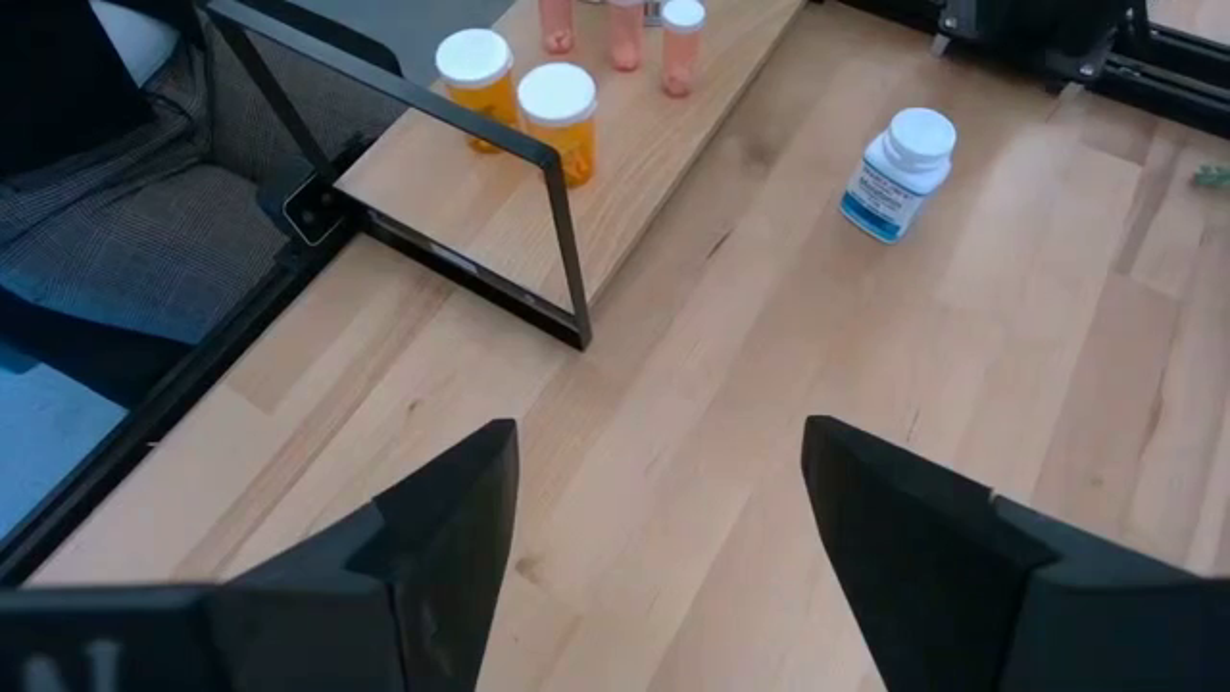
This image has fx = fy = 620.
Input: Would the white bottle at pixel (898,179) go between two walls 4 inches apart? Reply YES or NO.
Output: YES
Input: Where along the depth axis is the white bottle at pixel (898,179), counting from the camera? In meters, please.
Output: 0.394
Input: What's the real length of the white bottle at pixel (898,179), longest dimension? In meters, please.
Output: 0.086
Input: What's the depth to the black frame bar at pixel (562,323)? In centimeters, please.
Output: 40.4
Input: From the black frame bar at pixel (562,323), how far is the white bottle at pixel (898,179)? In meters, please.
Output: 0.233
